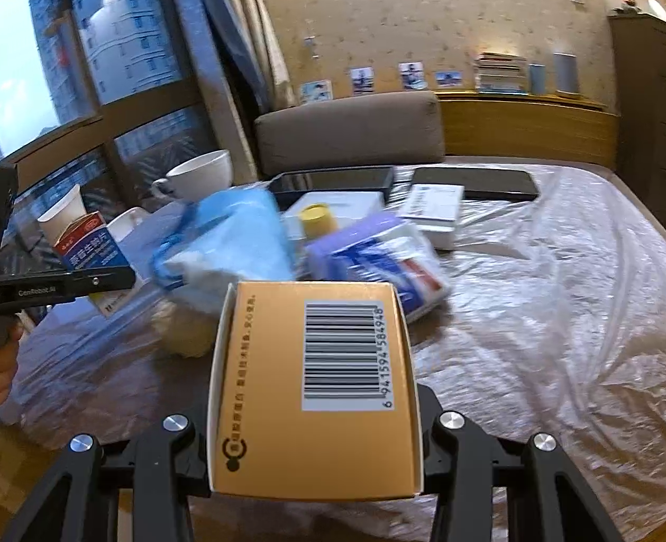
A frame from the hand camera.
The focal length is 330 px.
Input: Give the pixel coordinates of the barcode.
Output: (x=313, y=392)
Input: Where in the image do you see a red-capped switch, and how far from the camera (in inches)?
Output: I can't see the red-capped switch here.
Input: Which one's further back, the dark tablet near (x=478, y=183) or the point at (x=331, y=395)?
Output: the dark tablet near (x=478, y=183)
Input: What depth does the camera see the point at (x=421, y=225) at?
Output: 9.6 inches
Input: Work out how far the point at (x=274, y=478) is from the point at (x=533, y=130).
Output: 65.5 inches
